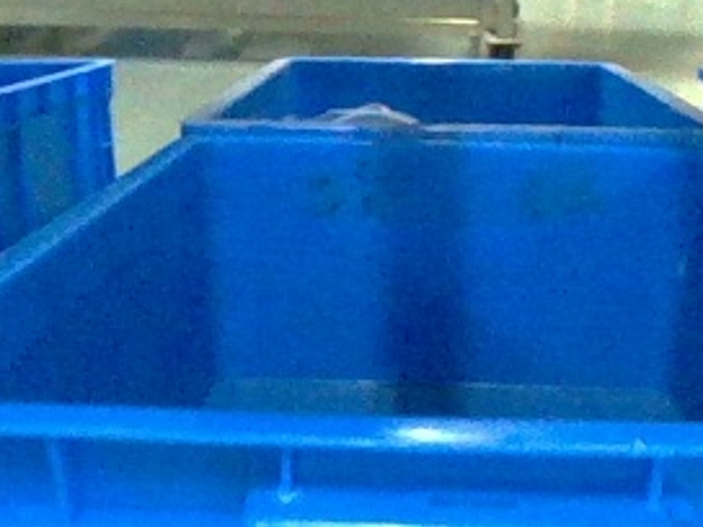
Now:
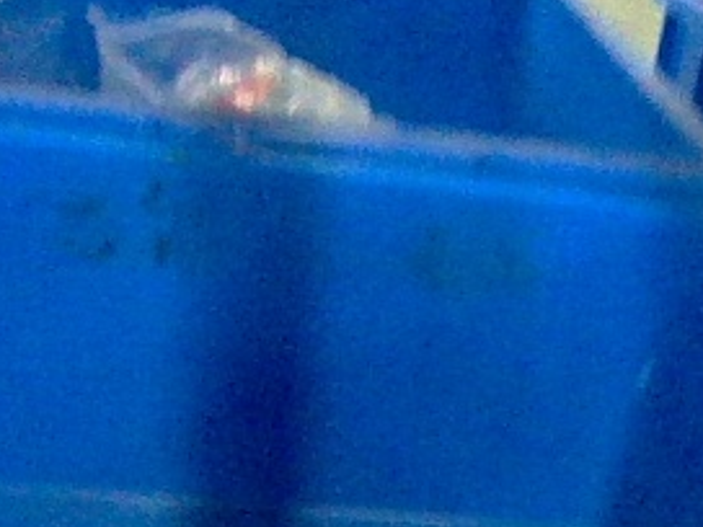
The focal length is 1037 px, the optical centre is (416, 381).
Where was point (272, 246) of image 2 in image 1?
[434, 196]
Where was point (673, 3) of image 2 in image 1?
out of view
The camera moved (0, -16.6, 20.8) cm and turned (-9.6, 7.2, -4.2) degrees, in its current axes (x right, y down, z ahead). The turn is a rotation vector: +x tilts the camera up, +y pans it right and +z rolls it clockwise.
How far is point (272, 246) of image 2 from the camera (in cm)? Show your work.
Match in image 1: (434, 196)
Lens distortion: small
With the camera's turn undone = (434, 196) rotated by (9.6, -7.2, 4.2) degrees = (322, 5)
Disparity in y = 5 − 246 = -241 px
Pixels from centre = 5 − 381 = -376 px
Depth = (focal length × move down − pixels from centre × move ahead) ÷ disparity = (1037 × (-16.6) − (-376) × 20.8) ÷ (-241) = (-17214.2 − (-7820.8)) ÷ (-241) = -9393.4 ÷ (-241) = 39.0 cm
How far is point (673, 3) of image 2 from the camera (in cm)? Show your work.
Match in image 1: out of view, so can't triangulate
Depth by eye ≈ 78.4 cm
